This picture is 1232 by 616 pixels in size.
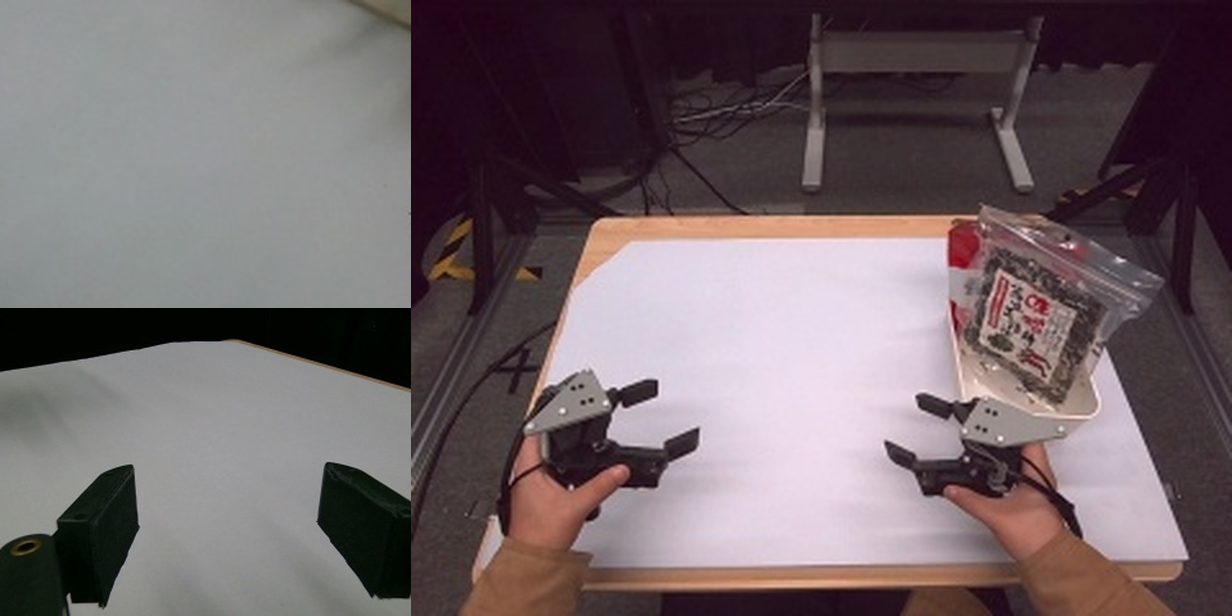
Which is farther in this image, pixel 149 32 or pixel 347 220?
pixel 149 32

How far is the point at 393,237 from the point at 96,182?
5.57 inches

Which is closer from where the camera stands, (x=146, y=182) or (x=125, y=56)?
(x=146, y=182)

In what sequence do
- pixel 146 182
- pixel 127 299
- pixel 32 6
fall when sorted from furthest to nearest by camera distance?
1. pixel 32 6
2. pixel 146 182
3. pixel 127 299

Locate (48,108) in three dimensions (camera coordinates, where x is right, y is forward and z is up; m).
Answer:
(-0.082, 0.266, 0.024)

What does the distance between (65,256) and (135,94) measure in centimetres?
11.2

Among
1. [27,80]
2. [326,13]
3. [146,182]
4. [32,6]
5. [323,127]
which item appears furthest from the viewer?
[326,13]

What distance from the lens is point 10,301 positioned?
188mm

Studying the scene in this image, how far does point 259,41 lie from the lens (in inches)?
13.88

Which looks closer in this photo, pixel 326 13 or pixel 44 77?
pixel 44 77

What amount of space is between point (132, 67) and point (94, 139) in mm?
66

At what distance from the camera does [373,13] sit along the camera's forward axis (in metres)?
0.414

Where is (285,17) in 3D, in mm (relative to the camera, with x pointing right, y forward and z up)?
(58, 382, 100)

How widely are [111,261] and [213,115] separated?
11.0 centimetres

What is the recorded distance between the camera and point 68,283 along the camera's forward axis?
0.652 ft

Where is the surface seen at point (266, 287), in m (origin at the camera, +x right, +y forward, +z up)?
(0.025, 0.217, -0.055)

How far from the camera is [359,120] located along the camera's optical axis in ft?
1.019

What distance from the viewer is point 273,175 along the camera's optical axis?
26.4 centimetres

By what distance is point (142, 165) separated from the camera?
0.251 m

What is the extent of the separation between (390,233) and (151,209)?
0.376ft

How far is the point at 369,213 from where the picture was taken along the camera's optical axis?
0.259 metres

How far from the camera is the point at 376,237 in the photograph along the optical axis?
9.83 inches

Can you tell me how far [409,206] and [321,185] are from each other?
0.150ft
